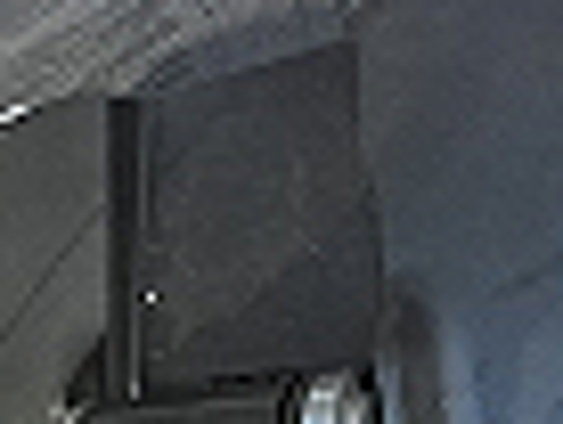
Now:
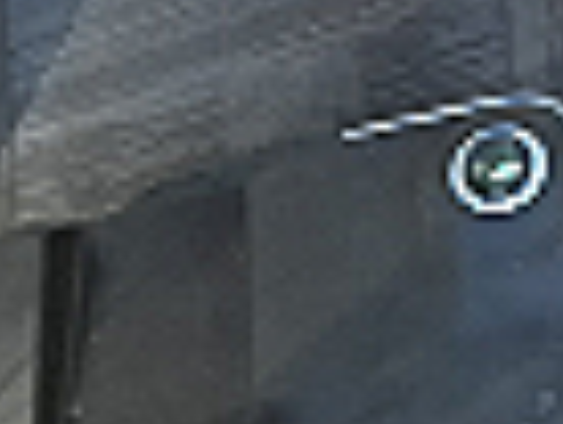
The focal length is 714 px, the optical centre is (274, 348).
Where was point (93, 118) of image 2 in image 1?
[34, 33]
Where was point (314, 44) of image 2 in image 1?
out of view
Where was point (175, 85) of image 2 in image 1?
out of view
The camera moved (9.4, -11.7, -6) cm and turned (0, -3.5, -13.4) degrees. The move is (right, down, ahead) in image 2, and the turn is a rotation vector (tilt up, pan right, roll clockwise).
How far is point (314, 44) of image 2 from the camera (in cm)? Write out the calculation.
Match in image 1: out of view, so can't triangulate
Depth by eye ≈ 79.6 cm
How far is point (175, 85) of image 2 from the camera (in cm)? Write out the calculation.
Match in image 1: out of view, so can't triangulate
Depth by eye ≈ 86.2 cm
